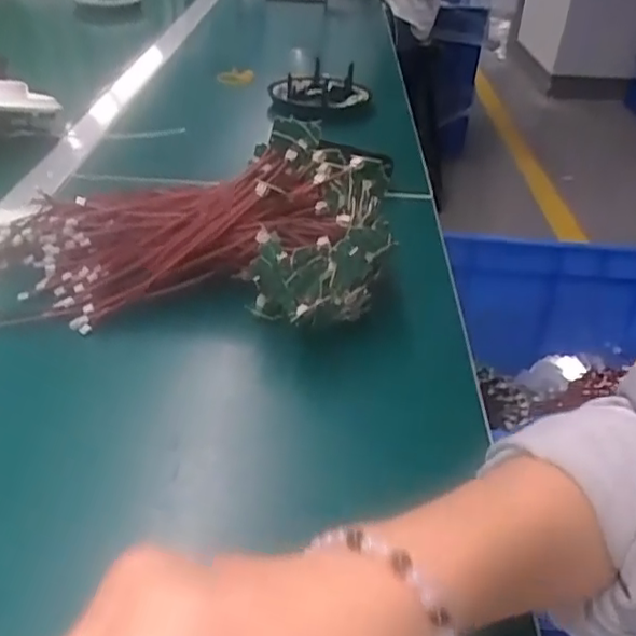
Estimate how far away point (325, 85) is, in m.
0.857
